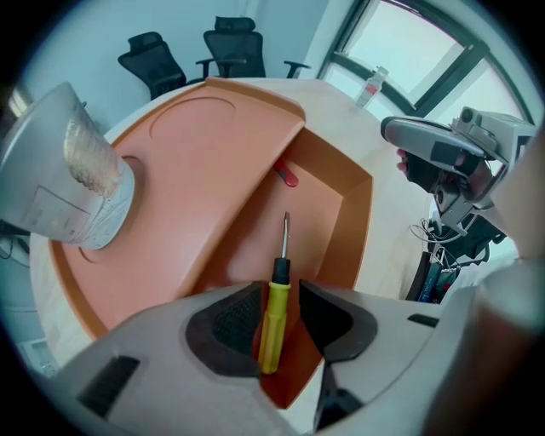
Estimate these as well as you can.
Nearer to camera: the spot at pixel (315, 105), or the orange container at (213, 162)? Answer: the orange container at (213, 162)
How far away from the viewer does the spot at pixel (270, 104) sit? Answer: 0.110 meters
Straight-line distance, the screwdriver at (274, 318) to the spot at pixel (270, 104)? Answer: 0.201 meters
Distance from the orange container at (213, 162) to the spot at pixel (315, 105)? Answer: 0.391 meters
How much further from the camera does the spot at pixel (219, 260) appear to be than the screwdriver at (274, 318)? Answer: 0.029 meters
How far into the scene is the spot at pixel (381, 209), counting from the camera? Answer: 0.200 meters
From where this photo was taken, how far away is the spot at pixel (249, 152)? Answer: 0.084 meters
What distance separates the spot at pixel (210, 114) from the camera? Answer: 0.089 meters
